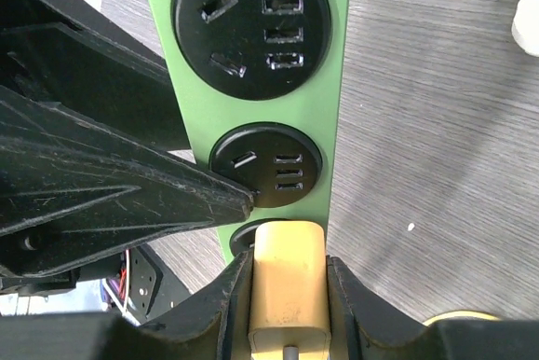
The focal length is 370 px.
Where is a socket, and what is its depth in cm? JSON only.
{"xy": [255, 47], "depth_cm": 8.8}
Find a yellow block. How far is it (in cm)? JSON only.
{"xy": [289, 300], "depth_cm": 11.8}
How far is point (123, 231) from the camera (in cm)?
12.5
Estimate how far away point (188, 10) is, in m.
0.081
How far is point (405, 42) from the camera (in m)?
0.244
